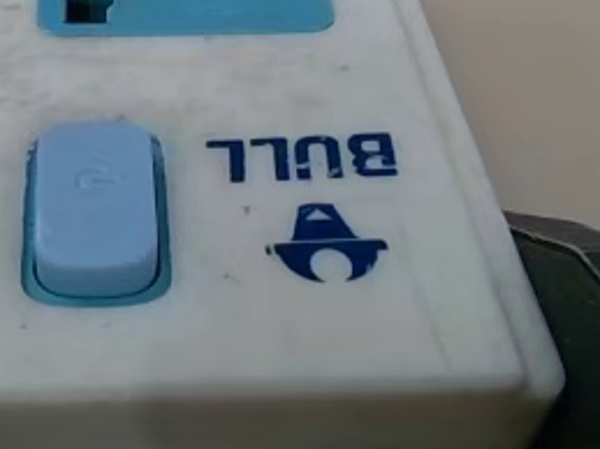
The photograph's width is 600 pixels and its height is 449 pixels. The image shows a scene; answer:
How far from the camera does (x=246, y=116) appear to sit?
8.7cm

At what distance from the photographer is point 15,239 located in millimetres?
75

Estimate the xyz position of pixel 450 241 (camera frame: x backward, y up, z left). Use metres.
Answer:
(-0.081, -0.001, -0.012)

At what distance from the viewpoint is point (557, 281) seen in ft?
0.27

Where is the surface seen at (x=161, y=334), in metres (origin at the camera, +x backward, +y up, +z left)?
(-0.072, -0.009, 0.011)

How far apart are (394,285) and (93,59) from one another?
0.121 ft

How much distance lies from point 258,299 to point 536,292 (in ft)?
0.08

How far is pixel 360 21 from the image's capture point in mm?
99

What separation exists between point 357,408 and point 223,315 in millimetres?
12

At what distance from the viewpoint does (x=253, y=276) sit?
76mm

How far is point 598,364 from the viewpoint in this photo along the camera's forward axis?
0.08 m

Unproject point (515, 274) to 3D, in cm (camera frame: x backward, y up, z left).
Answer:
(-8.1, -0.4, -1.7)

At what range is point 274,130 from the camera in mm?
86

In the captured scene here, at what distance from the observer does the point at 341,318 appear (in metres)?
0.07

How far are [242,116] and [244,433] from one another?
3.0 cm

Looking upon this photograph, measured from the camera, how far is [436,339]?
0.248 ft

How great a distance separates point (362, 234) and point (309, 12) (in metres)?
0.03
